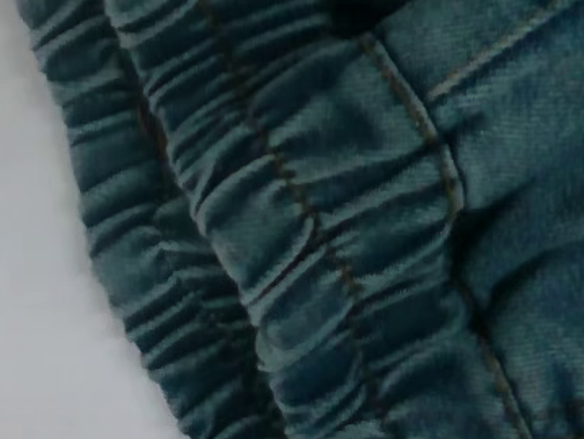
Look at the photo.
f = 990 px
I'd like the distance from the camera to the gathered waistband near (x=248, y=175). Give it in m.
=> around 0.180 m
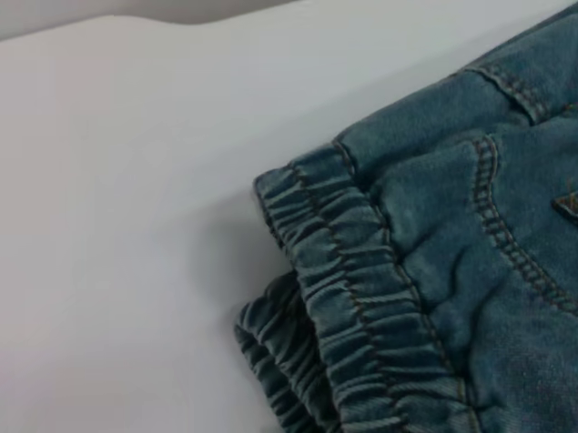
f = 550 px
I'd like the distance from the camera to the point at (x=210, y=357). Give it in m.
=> around 0.232 m
